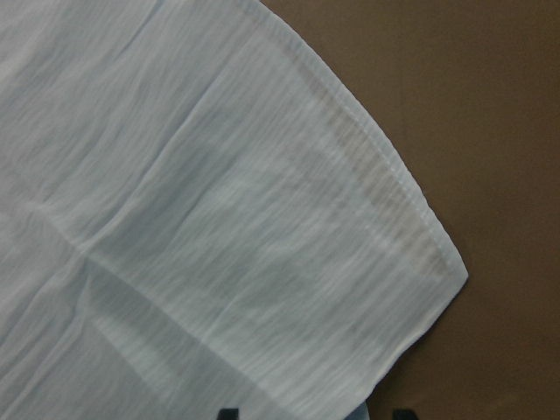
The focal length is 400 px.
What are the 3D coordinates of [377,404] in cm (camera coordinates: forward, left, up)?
(17.2, -4.1, -8.3)

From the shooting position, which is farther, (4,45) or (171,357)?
(4,45)

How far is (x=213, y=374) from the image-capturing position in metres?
0.19

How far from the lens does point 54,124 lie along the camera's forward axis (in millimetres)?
231

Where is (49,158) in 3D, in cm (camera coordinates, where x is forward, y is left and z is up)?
(22.9, 13.1, 2.8)

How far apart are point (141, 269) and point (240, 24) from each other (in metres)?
0.14

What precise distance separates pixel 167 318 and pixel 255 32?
0.15m

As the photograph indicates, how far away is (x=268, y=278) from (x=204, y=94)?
101 mm

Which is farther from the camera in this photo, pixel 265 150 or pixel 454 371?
pixel 265 150

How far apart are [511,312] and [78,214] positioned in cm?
21.4

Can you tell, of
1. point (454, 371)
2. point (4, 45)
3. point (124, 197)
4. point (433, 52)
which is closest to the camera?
point (454, 371)

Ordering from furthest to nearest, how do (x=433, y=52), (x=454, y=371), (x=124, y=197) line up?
(x=124, y=197) > (x=433, y=52) > (x=454, y=371)

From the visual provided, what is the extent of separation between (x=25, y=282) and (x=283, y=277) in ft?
0.47

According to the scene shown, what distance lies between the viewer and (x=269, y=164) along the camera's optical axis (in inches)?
7.82

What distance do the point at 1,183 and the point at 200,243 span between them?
132mm

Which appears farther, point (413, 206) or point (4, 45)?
point (4, 45)

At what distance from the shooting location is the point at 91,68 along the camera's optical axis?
23.1 centimetres

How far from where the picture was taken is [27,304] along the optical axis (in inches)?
8.56

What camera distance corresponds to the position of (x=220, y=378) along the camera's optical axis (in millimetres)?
188

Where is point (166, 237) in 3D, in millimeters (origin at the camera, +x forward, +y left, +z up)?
(204, 58, -15)

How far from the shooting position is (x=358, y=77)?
0.20 m

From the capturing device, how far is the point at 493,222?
0.563 ft

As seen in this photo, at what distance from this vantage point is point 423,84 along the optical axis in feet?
0.61
